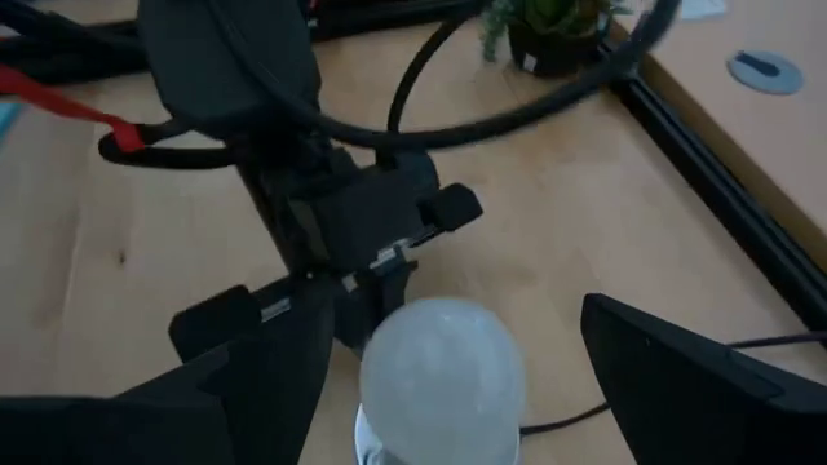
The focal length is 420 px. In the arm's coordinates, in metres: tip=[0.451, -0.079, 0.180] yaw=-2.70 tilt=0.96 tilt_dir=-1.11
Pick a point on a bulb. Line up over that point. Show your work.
Bulb: pixel (442, 376)
Spot straight below the gripper: (450, 352)
Error right in the picture ≈ -0.002 m
Error up in the picture ≈ -0.007 m
Picture right, in the arm's axes = (cos(yaw), sin(yaw)) = (cos(-2.70), sin(-2.70)) = (-0.904, -0.427)
Picture up, in the arm's axes = (-sin(yaw), cos(yaw)) = (0.427, -0.904)
Move = error right · picture right + error up · picture up = -0.002 · (-0.904, -0.427) + (-0.007) · (0.427, -0.904) = (-0.001, 0.007) m
Goal = tip + move = (0.451, -0.079) + (-0.001, 0.007) = (0.450, -0.072) m
Length of the move = √((-0.001)² + 0.007²) = 0.007 m
Already lined up (within 0.02 m)? 0.007 < 0.02, so yes
